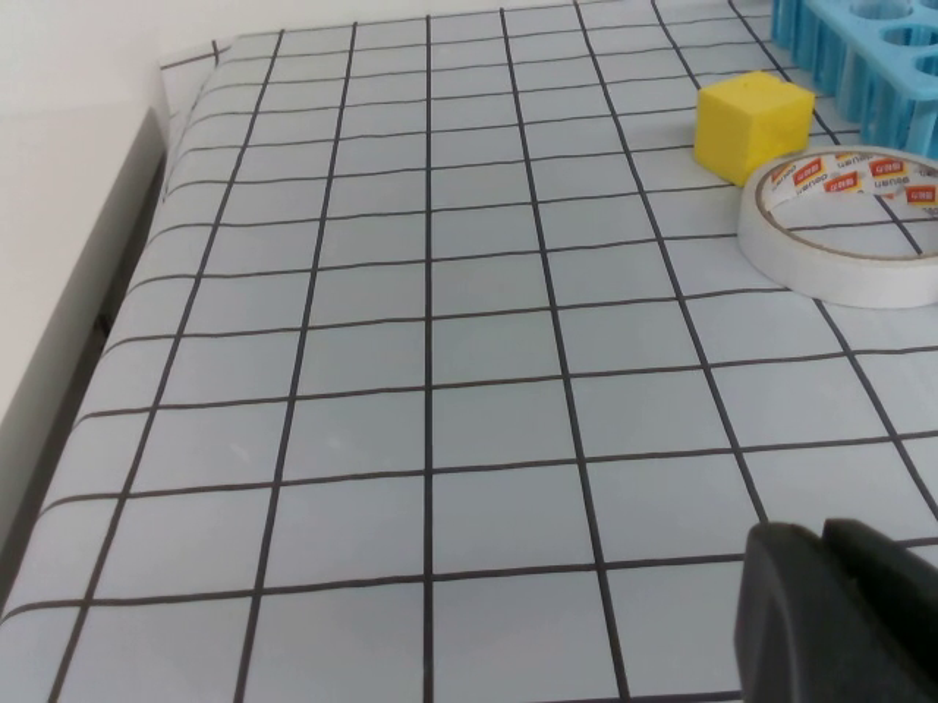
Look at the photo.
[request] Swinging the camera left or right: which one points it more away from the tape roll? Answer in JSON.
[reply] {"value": "left"}
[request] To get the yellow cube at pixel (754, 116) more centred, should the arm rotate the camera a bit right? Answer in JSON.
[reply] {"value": "yes"}
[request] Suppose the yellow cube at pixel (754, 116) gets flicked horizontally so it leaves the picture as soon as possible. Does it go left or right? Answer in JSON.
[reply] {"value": "right"}
